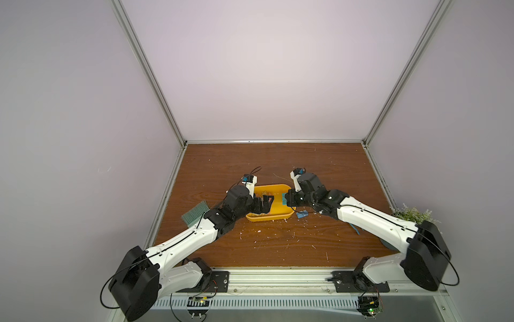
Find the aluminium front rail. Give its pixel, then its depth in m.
(280, 281), 0.759 m
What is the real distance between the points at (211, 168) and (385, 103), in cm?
102.3
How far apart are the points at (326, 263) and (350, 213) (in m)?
0.38
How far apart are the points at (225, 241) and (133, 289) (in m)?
0.45
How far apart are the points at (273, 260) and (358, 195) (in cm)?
53.8
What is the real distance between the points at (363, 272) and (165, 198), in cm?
95.7
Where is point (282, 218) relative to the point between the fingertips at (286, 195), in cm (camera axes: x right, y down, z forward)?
-0.8, 12.1, 7.4
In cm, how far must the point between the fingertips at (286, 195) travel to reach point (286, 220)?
15.4
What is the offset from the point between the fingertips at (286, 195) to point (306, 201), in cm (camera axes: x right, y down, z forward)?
5.2, -0.5, -15.4
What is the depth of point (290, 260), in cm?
79.8
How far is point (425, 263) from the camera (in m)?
0.40
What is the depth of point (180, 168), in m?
1.12
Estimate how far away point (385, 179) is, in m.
1.11
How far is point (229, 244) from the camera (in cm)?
84.2
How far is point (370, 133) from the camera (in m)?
1.20
